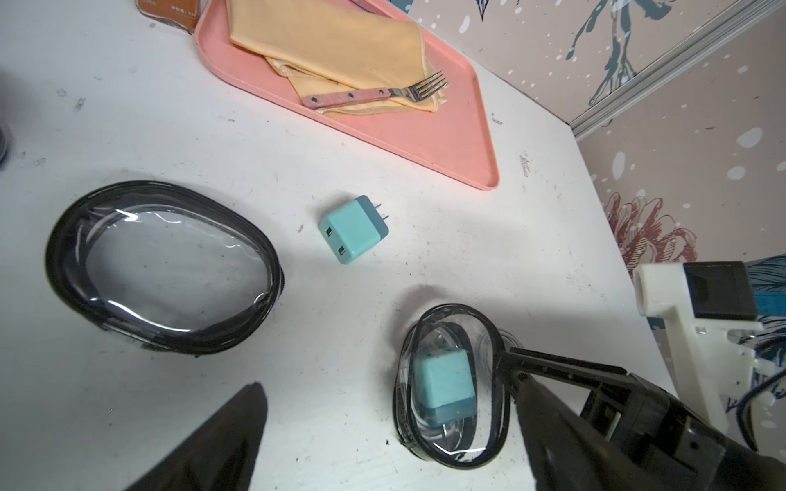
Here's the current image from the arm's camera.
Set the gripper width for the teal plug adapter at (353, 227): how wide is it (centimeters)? 5 centimeters
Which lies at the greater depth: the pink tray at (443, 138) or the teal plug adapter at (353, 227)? The pink tray
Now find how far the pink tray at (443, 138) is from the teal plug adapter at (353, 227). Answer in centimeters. 23 centimeters
